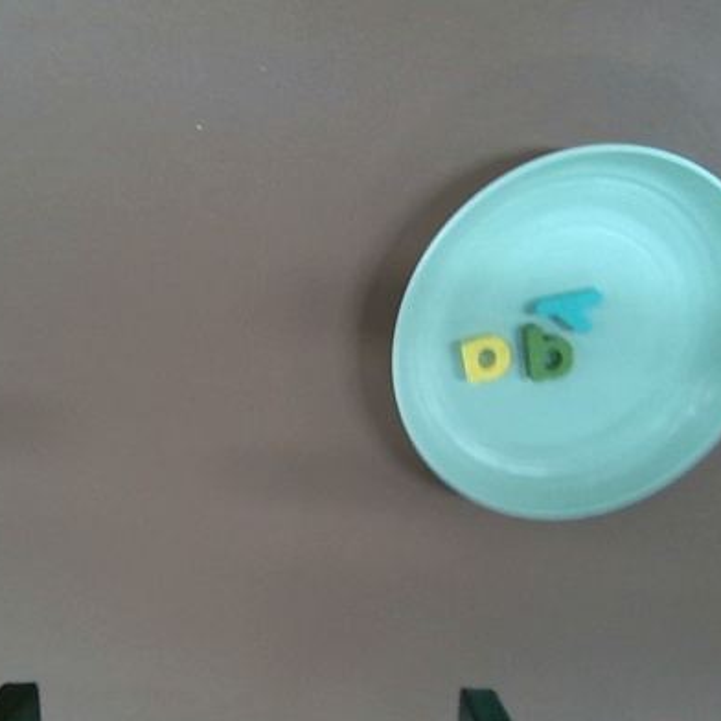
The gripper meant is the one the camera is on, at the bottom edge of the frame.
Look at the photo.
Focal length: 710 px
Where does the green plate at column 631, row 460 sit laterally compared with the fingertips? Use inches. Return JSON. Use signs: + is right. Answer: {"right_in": 8}
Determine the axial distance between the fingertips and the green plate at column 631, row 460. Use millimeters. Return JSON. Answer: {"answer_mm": 249}
